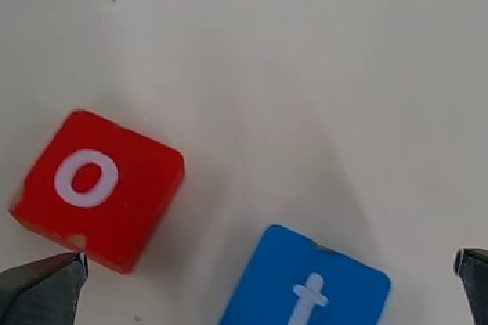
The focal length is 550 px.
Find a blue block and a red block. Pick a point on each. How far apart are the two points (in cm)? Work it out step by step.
Blue block: at (304, 309), depth ≈ 12.3 cm
Red block: at (102, 184), depth ≈ 13.1 cm
Offset in the image plane ≈ 5.6 cm
Depth offset = 13.1 - 12.3 = 0.8 cm
Distance = √(offset in the image plane² + depth offset²) = √(5.6² + 0.8²) = 5.7 cm
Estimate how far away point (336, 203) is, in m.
0.152
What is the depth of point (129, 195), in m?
0.131
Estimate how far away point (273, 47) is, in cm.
17.1
